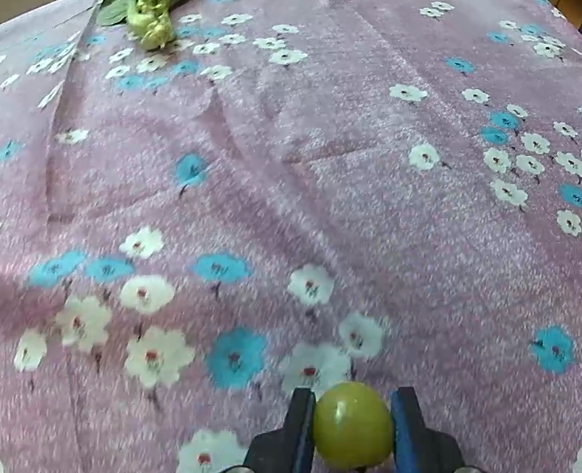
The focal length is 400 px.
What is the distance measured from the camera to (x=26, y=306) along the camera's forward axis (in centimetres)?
14.5

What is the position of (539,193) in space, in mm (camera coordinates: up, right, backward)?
(29, 140, -199)

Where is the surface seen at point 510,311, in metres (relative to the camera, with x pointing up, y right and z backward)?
(-0.031, 0.096, -0.155)

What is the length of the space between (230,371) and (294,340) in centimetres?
2.7

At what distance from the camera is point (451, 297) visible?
16.0cm

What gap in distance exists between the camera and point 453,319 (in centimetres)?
15.4

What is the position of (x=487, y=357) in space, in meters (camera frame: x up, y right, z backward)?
(-0.048, 0.079, -0.143)

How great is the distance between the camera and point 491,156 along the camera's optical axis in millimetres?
216

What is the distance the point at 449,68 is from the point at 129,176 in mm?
239

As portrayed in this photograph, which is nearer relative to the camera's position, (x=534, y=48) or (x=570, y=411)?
(x=570, y=411)

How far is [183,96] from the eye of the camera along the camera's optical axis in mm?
244

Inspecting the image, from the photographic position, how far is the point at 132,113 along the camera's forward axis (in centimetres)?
23.6

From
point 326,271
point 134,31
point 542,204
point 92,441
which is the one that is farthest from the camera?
point 134,31

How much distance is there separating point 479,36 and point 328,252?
0.301 metres

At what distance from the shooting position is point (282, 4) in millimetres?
342

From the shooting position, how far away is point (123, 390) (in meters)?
0.137

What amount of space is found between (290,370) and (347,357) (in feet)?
0.072

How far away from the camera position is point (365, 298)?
6.18 inches

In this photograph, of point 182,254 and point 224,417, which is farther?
point 182,254

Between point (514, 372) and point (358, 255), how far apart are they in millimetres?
83

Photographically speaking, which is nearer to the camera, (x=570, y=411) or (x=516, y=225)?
(x=570, y=411)

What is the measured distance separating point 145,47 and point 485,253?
0.941ft

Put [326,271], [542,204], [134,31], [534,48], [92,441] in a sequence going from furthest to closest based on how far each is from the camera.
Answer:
[534,48]
[134,31]
[542,204]
[326,271]
[92,441]
